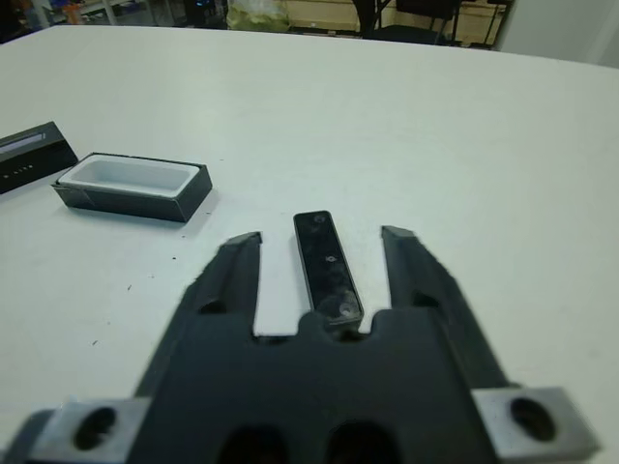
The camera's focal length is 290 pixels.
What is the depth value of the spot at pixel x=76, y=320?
about 6.4 inches
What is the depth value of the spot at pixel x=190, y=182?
about 8.6 inches
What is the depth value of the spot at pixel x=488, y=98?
about 15.5 inches
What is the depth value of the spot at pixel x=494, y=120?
about 13.7 inches
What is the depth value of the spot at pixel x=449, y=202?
about 9.5 inches
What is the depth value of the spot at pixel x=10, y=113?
about 13.8 inches
